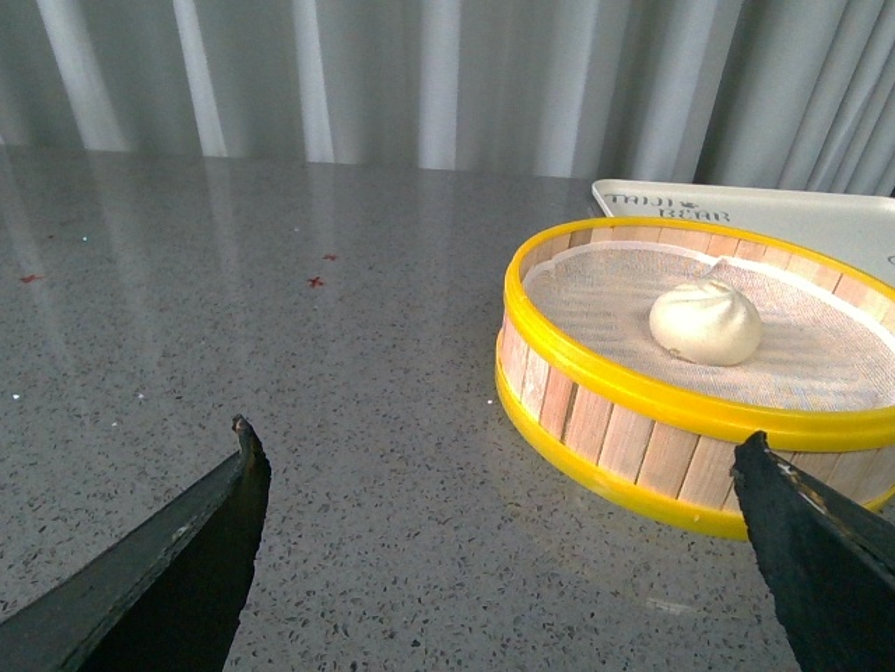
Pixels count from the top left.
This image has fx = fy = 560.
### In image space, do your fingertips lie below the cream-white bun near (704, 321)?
Yes.

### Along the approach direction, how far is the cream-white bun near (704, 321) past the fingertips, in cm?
It's 17.9 cm.

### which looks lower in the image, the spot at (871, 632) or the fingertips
In the image, the spot at (871, 632) appears lower than the fingertips.

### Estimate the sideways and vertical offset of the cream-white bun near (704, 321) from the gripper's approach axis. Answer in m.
Move 0.126 m to the right and 0.065 m down.

